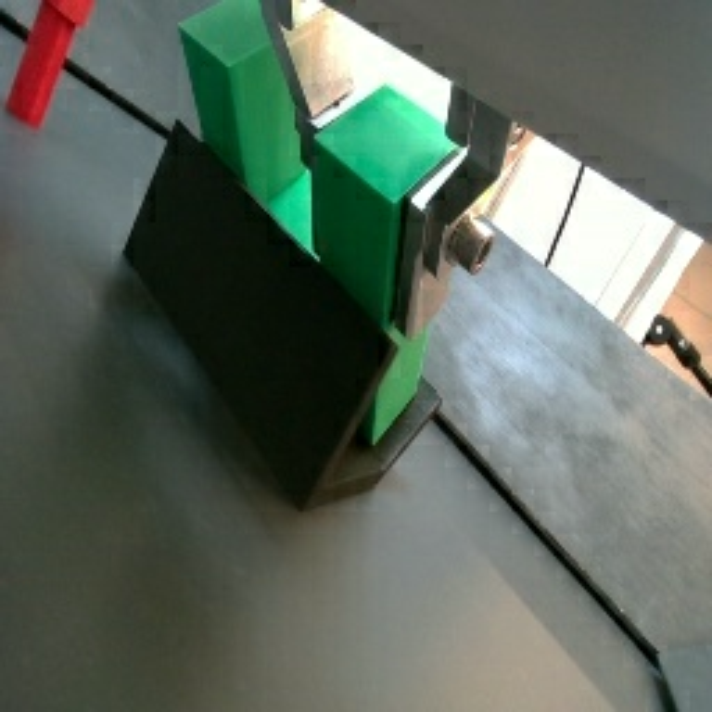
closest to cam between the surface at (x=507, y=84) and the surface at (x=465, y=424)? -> surface at (x=507, y=84)
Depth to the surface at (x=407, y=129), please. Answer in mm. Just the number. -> 123
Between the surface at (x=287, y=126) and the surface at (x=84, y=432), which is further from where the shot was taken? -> surface at (x=287, y=126)
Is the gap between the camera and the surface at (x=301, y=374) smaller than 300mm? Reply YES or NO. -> YES
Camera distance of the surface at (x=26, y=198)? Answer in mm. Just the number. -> 162
